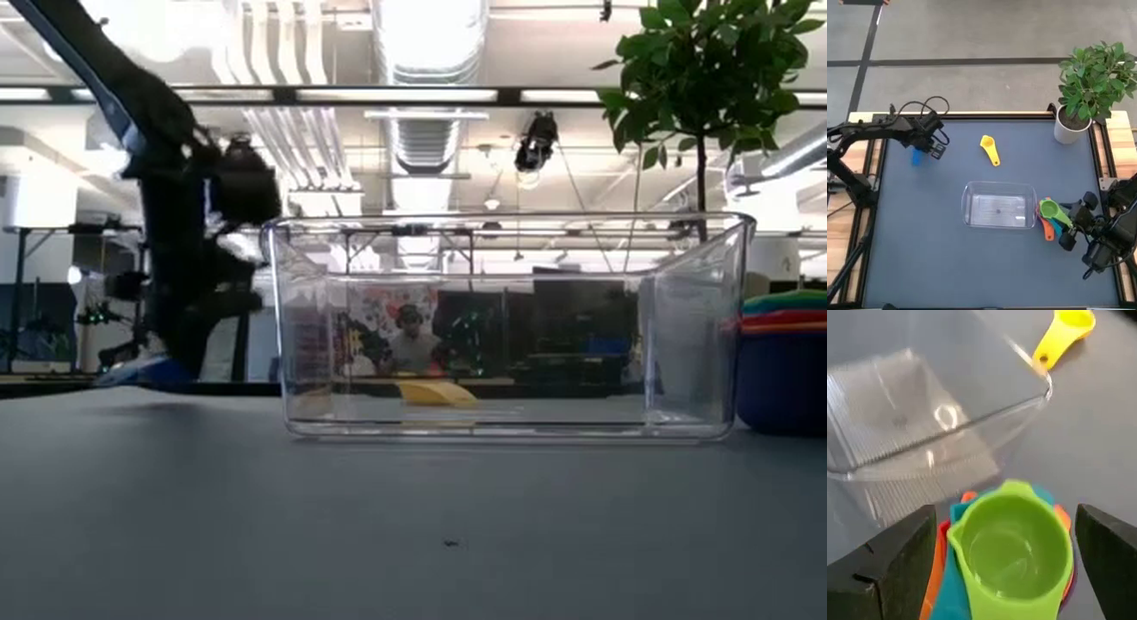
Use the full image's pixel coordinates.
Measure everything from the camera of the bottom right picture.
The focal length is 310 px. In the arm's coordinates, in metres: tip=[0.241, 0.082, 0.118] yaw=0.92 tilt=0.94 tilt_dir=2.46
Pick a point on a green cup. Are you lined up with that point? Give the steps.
Green cup: pixel (1010, 551)
Spot straight below the gripper: (996, 584)
Offset right in the picture ≈ 0.009 m
Offset up in the picture ≈ 0.021 m
Picture right, in the arm's axes = (cos(yaw), sin(yaw)) = (cos(0.92), sin(0.92)) = (0.606, 0.796)
Picture up, in the arm's axes = (-sin(yaw), cos(yaw)) = (-0.796, 0.606)
Move = offset right × picture right + offset up × picture up = 0.009 × (0.606, 0.796) + 0.021 × (-0.796, 0.606) = (-0.011, 0.020) m
New position = tip + move = (0.241, 0.082) + (-0.011, 0.020) = (0.230, 0.102) m
Length of the move = √((-0.011)² + 0.020²) = 0.023 m
Lined up (within 0.02 m)? 0.023 ≥ 0.02, so no
